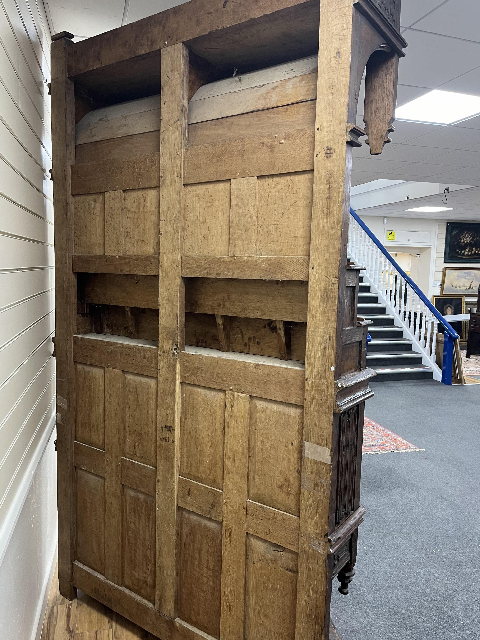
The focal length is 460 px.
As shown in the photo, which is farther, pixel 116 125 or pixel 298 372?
pixel 116 125

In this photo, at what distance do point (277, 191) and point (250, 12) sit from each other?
587 millimetres

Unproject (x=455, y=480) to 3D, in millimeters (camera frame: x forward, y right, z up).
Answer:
(3765, 1754, -1301)

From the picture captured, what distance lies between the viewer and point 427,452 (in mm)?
4357

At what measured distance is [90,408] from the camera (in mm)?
2116

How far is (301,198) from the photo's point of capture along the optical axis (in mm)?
1512

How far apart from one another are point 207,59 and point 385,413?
15.1 feet

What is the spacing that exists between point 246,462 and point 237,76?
4.61 feet

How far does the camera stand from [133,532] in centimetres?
200

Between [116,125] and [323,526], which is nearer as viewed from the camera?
[323,526]

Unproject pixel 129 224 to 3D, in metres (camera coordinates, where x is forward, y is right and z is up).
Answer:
(1.93, -0.46, 0.40)

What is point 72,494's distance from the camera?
2.19 meters

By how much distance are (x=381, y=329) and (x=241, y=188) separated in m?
6.65

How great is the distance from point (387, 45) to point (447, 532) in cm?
281

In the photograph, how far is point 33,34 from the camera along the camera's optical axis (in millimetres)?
2100

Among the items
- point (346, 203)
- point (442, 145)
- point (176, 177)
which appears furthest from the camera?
point (442, 145)

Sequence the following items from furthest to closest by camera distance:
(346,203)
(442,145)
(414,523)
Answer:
(442,145), (414,523), (346,203)

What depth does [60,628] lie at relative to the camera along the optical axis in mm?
2072

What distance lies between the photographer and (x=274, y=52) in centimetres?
174

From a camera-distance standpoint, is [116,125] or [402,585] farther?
[402,585]

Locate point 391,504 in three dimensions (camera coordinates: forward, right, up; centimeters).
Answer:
(333, 109, -133)

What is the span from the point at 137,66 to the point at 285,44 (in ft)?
2.04

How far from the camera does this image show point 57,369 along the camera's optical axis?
2.15 metres
